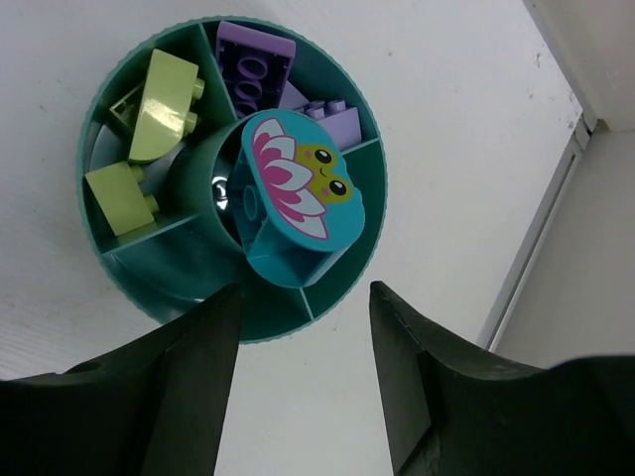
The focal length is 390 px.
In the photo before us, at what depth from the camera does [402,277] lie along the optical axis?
0.361 meters

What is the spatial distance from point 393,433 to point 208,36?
0.554 ft

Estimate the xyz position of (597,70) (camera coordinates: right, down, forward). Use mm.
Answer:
(341, -209, 476)

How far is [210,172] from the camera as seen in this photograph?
0.155 meters

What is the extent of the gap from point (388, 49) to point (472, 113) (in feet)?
0.384

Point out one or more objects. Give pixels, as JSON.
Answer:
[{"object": "teal cup", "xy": [149, 297]}]

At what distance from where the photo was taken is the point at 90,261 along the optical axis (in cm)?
23.3

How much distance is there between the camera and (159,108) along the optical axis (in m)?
0.166

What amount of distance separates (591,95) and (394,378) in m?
0.571

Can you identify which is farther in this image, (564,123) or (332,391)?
(564,123)

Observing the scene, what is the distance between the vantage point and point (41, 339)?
22.4cm

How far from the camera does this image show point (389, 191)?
1.125 feet

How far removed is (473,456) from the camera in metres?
0.059

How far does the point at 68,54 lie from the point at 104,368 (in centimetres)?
21.7

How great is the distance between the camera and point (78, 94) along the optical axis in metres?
0.221

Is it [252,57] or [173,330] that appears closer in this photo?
[173,330]

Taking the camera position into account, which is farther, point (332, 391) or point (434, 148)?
point (434, 148)

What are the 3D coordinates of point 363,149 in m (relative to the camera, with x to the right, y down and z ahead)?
(0.025, -0.052, 0.221)
